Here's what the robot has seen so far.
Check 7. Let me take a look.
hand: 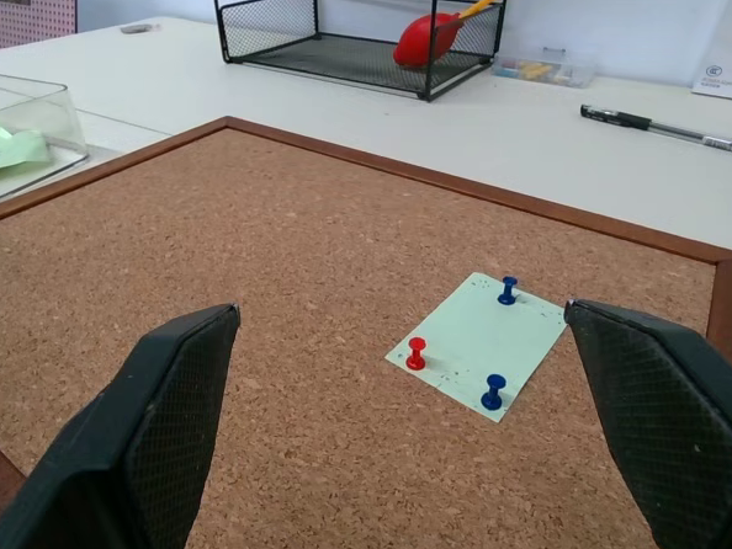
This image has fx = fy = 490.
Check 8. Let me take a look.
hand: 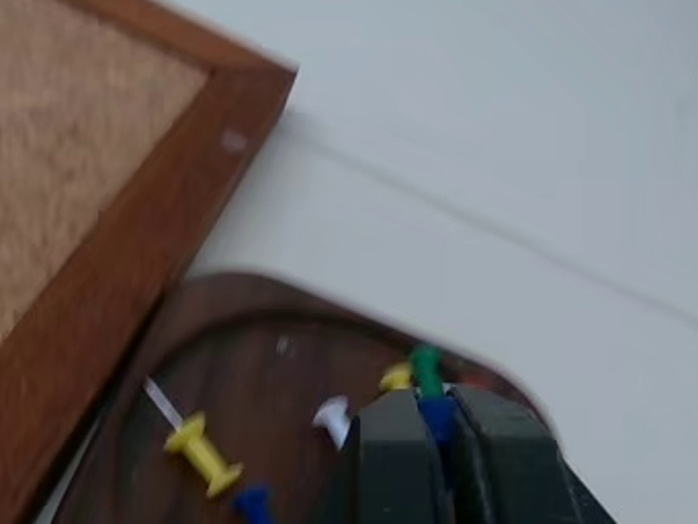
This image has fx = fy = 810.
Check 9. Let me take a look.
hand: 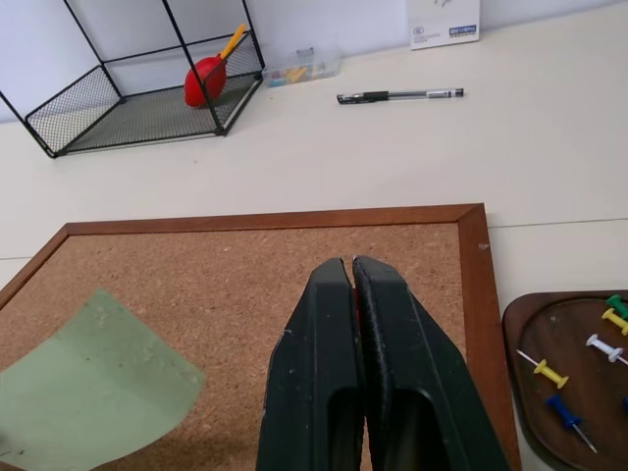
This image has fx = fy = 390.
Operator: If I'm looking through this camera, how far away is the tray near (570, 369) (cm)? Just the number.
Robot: 17.8
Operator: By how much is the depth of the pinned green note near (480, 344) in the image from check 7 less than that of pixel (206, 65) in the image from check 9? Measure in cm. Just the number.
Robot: 30.4
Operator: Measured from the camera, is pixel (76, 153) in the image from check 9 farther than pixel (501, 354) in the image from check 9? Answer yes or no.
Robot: yes
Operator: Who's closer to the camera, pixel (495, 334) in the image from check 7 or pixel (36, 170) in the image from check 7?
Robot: pixel (495, 334) in the image from check 7
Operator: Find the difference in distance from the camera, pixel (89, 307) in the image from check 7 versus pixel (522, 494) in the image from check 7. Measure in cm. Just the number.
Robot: 6.8
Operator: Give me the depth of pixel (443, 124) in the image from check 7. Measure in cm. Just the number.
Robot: 43.8
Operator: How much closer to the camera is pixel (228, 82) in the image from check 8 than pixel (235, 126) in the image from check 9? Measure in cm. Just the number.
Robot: 27.4
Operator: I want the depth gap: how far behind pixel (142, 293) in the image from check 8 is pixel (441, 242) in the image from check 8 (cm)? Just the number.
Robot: 6.5
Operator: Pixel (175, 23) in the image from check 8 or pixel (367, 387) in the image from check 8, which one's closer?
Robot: pixel (367, 387) in the image from check 8
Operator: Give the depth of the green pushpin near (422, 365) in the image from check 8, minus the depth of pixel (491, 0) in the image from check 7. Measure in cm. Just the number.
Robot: -35.7
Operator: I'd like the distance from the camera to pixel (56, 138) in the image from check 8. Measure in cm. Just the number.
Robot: 17.9
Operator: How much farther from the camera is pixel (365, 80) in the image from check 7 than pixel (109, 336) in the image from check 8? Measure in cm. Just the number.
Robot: 38.1
